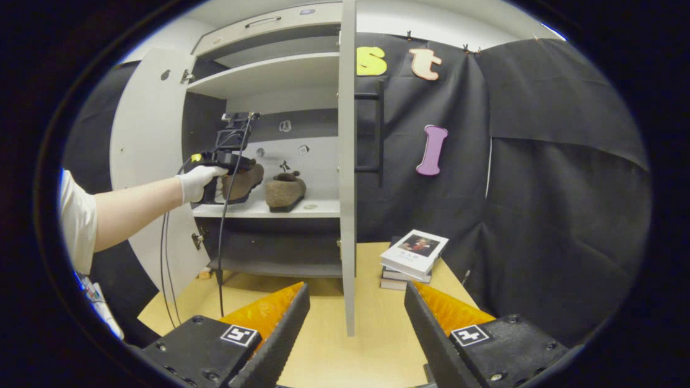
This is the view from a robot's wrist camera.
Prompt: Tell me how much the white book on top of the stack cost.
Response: I can't tell what the book cost from a photo.

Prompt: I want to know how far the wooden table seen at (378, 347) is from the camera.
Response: 0.340 m

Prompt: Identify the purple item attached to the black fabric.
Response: It is a purple letter-shaped cutout that looks like a capital I.

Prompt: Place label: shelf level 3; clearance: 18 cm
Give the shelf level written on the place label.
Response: Level 3

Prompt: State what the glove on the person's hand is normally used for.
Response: Covering and protecting the hand

